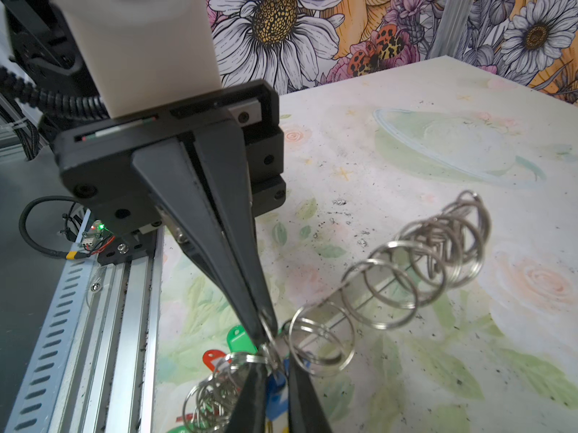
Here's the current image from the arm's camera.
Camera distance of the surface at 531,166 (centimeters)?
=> About 36.2 centimeters.
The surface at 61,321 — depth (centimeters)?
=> Looks like 25.3 centimeters.
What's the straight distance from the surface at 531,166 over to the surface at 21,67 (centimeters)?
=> My estimate is 56.7 centimeters.
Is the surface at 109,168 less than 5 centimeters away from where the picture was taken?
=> no
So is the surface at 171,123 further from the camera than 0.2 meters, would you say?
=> no
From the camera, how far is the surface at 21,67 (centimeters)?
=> Approximately 17.5 centimeters.
